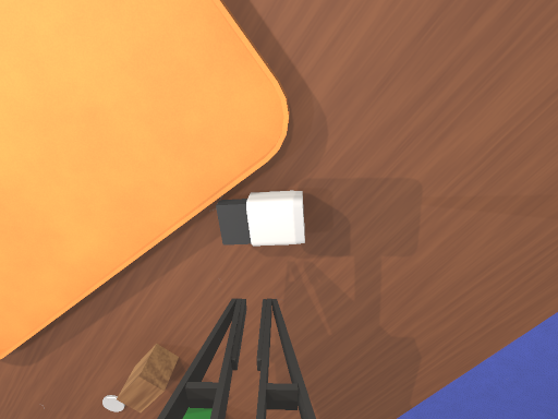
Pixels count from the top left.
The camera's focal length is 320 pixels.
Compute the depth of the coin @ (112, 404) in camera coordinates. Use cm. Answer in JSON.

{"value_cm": 25.9}

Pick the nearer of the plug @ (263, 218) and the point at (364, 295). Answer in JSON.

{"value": "plug @ (263, 218)"}

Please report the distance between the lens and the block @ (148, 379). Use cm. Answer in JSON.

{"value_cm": 20.7}

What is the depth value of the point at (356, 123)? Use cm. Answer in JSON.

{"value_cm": 15.6}

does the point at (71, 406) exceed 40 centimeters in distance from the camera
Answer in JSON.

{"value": false}

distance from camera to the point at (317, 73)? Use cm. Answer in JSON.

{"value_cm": 14.8}

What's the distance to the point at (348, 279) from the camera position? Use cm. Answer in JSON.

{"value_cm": 19.5}

